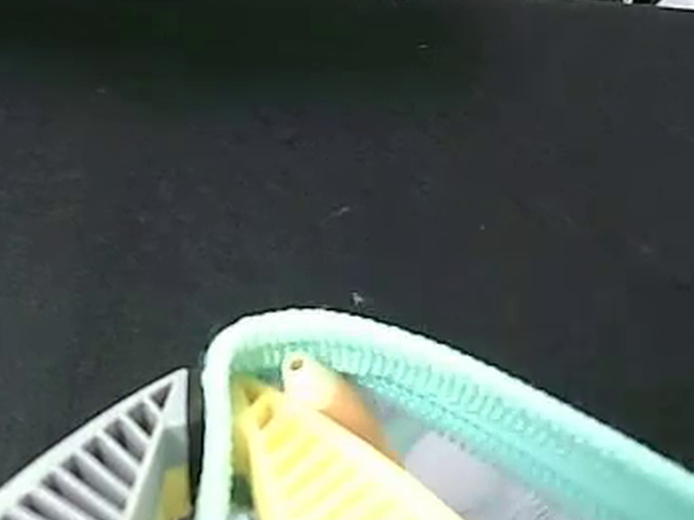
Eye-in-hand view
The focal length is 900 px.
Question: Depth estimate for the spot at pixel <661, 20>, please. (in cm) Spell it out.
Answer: Thirty-six centimetres.

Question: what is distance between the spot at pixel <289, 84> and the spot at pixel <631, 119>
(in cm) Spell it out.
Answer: Twelve centimetres.

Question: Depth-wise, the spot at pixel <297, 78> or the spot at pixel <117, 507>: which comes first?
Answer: The spot at pixel <117, 507>.

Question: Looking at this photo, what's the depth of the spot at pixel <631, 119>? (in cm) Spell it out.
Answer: Thirty-four centimetres.

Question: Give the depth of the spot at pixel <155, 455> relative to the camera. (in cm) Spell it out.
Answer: Eleven centimetres.

